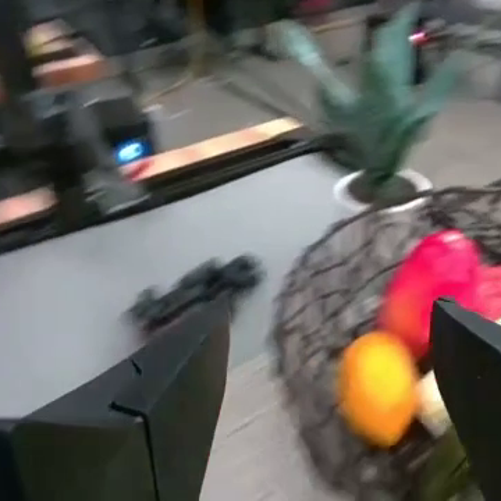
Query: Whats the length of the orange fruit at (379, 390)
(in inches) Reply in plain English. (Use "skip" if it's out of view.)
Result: It measures roughly 3.0 in.
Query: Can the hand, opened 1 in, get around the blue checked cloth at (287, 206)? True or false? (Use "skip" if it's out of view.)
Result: skip
